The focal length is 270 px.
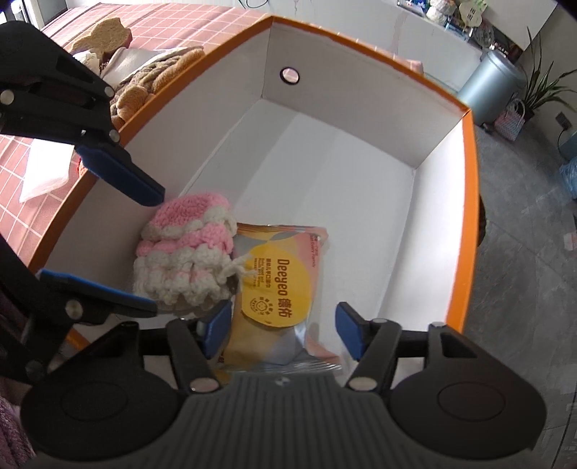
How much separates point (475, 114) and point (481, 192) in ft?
1.626

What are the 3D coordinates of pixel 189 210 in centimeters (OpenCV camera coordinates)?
(-7.4, -2.5, 19.9)

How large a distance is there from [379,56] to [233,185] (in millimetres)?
187

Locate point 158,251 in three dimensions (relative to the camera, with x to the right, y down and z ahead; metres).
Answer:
(-0.093, 0.006, 0.184)

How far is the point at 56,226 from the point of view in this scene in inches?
4.22

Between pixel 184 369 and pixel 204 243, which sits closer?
pixel 184 369

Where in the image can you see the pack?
(278, 285)

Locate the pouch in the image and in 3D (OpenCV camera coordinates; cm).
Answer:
(188, 263), at (-6.8, 1.5, 18.2)

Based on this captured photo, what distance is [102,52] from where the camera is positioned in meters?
0.259

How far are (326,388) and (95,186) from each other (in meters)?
0.154

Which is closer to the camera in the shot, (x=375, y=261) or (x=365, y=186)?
(x=375, y=261)

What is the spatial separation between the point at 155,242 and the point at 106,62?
31.4 centimetres

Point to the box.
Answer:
[469,202]

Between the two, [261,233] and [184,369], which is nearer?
[184,369]

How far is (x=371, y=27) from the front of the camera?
3.272ft

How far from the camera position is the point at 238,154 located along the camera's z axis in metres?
0.264

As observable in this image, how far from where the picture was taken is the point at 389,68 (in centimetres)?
19.8

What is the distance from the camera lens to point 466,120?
19.4 cm

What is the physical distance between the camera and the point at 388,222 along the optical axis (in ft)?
0.856

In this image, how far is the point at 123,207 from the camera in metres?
0.162
